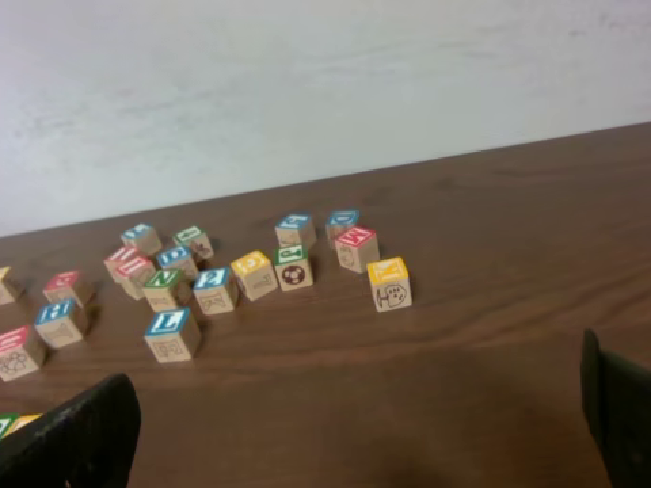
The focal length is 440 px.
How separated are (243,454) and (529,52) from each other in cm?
54.0

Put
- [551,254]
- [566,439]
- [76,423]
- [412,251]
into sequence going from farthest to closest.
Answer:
[412,251] → [551,254] → [566,439] → [76,423]

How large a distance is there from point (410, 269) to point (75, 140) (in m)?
0.493

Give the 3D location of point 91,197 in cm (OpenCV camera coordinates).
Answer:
(-34.0, -6.8, 65.5)

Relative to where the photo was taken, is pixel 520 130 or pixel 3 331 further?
pixel 520 130

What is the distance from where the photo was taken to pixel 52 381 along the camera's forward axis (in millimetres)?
381

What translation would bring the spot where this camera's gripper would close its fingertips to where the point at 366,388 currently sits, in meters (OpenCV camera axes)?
(0.024, 0.066, 0.209)

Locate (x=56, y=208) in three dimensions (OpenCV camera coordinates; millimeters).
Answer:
(-398, -53, 667)

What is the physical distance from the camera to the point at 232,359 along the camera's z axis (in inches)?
14.02

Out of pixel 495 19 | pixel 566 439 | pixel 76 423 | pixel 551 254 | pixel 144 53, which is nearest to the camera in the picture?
pixel 76 423

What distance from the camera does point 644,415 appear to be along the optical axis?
7.2cm

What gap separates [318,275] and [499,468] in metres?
0.237

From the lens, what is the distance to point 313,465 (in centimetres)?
26.5

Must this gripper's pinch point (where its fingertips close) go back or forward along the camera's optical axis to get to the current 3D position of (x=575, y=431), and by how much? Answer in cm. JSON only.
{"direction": "forward", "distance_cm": 15.0}

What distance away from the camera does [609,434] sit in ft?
0.273

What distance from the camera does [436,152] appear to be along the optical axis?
0.601 meters

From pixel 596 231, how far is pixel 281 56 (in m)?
0.404

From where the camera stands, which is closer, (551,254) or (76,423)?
(76,423)

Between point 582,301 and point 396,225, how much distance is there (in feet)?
0.670

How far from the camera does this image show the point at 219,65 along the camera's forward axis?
55.2 cm

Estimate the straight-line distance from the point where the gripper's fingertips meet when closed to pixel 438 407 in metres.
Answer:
0.208

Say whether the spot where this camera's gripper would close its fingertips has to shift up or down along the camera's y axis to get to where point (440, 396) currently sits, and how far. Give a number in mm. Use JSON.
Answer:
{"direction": "down", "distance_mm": 66}

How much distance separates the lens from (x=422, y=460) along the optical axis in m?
0.252

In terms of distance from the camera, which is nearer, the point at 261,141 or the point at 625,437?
the point at 625,437

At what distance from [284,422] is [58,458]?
23.9cm

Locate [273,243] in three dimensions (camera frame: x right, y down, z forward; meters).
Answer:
(-0.058, -0.001, 0.502)

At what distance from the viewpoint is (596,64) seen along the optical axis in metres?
0.532
